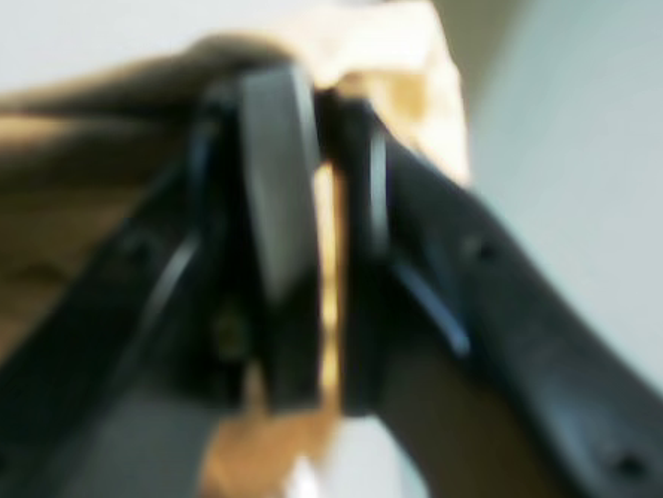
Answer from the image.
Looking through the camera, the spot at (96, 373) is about 7 centimeters away.
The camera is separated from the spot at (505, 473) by 7 centimeters.
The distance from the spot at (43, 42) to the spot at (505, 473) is 46 centimeters.
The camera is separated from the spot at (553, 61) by 47 centimeters.
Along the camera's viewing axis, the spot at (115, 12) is 46 centimeters out.
